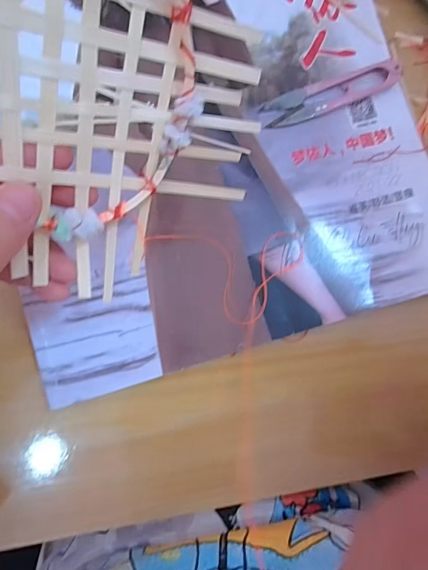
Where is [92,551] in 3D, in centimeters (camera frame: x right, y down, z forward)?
(-8.1, 17.7, 25.2)

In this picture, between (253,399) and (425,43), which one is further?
(425,43)

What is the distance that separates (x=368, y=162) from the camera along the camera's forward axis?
267 millimetres

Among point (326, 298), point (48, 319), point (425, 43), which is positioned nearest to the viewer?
point (48, 319)

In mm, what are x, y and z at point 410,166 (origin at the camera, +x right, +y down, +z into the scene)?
(138, -83, 266)

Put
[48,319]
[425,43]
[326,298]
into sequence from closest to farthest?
[48,319], [326,298], [425,43]

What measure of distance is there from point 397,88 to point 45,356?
0.30m

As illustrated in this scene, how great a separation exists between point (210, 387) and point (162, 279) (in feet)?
0.25

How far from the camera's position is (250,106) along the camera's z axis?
10.24 inches

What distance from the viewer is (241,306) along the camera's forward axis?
0.24 metres

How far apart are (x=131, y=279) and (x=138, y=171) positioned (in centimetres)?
7.1

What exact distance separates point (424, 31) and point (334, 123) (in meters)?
0.11

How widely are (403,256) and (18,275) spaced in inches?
9.27

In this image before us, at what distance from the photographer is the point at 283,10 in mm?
268

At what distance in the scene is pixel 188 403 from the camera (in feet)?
0.81

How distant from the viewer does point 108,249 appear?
184mm

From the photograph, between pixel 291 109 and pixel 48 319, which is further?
pixel 291 109

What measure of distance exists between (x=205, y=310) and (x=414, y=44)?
25.1cm

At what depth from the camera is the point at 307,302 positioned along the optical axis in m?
0.25

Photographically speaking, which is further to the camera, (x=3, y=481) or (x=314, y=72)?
(x=314, y=72)

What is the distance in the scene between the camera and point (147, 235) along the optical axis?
242 mm

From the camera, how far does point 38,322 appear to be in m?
0.23

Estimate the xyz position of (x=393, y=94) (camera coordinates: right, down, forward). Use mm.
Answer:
(129, -137, 272)
